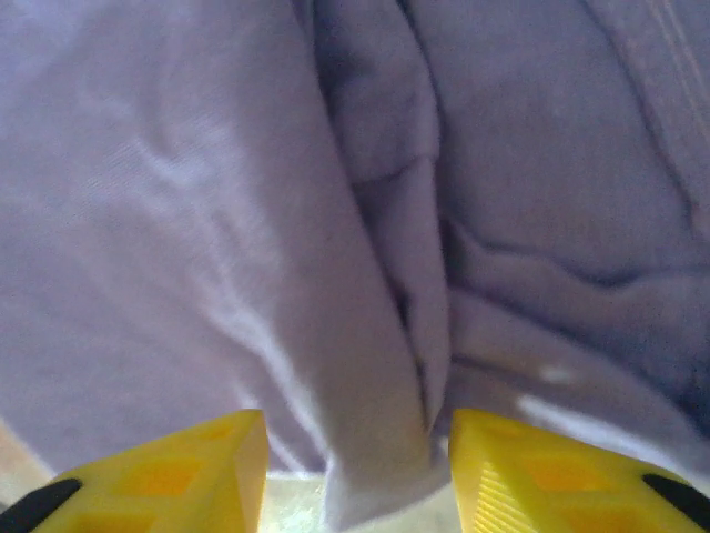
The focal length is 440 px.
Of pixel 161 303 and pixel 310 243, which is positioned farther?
pixel 161 303

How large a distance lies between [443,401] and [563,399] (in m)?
0.025

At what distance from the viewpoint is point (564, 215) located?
80mm

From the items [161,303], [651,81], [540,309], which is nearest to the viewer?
[651,81]

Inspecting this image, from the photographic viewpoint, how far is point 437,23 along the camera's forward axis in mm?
75

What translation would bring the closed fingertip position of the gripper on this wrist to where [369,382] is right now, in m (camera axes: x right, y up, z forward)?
(0.002, 0.013, -0.008)

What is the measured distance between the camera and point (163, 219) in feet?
0.318

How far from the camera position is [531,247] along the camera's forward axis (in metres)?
0.085

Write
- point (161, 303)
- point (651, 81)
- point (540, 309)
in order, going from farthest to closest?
point (161, 303), point (540, 309), point (651, 81)

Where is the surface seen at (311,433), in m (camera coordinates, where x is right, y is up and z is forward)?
(-0.008, -0.035, 0.092)

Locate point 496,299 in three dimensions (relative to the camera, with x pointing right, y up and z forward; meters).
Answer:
(0.031, -0.007, 0.093)

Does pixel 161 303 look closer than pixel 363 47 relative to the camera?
No

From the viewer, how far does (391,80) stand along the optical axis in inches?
3.18

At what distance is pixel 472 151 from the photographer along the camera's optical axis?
0.082m

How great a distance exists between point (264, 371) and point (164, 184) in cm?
4.9

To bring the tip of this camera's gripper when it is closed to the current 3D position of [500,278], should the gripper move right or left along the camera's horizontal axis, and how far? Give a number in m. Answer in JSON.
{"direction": "right", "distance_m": 0.030}

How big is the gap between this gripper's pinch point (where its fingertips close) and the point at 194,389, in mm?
52

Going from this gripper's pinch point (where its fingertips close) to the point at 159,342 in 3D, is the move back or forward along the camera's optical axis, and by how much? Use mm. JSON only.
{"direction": "forward", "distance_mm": 24}

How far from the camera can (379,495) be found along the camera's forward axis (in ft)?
0.316

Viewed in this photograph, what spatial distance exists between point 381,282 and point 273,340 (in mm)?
23

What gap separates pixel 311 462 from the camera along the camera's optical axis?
0.368ft

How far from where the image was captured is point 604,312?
0.084m

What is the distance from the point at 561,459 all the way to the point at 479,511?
0.61 inches

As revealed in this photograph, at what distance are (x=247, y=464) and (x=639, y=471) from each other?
0.200ft

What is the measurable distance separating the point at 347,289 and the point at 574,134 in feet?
0.154

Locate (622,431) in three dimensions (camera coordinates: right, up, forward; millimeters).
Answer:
(56, -33, 88)
